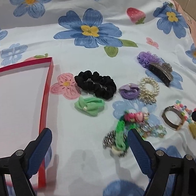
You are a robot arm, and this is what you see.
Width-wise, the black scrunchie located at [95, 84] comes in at five centimetres.
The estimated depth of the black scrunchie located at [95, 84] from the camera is twenty-three centimetres.
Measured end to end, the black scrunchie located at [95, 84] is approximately nine centimetres.
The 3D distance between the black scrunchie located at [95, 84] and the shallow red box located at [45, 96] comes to ten centimetres.
